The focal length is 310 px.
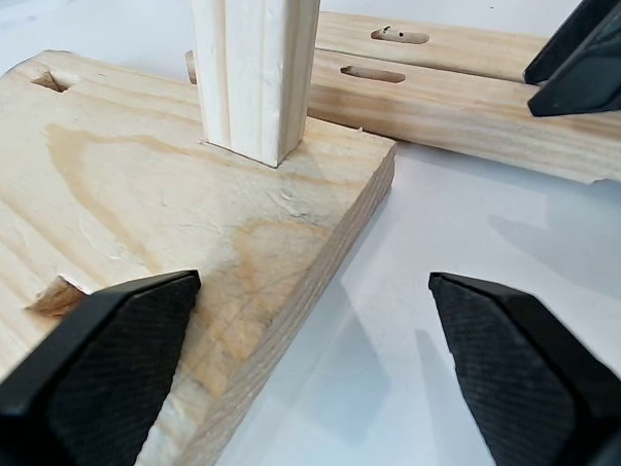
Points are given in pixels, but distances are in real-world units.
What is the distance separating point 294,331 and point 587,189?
13.1 cm

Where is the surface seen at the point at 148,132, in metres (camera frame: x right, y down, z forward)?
(-0.068, -0.042, 0.136)

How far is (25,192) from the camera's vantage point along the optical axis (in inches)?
4.75

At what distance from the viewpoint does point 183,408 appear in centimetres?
7.0

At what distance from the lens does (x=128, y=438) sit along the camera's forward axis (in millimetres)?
57

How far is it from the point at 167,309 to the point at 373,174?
79 mm

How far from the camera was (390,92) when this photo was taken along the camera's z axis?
146 mm

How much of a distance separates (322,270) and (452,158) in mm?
89

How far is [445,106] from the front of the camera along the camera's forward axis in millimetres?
137

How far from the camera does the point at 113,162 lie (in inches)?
4.98

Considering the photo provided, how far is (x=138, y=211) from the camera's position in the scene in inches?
4.29

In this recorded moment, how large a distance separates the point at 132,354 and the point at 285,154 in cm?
8.4

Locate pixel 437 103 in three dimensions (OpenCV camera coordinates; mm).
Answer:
(54, -55, 138)

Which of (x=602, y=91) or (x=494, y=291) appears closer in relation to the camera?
(x=494, y=291)

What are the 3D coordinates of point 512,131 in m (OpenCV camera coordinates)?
(0.080, -0.040, 0.127)

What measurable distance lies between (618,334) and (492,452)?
0.066m

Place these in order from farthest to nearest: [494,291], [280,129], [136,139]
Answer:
[136,139]
[280,129]
[494,291]

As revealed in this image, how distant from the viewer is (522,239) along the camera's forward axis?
11.7cm

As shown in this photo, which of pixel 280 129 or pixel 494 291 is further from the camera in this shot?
pixel 280 129

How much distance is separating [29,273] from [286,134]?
0.309 feet

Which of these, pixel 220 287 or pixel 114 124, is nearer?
pixel 220 287

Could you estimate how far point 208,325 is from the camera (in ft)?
0.269

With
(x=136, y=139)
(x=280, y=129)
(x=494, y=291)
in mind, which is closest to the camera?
(x=494, y=291)
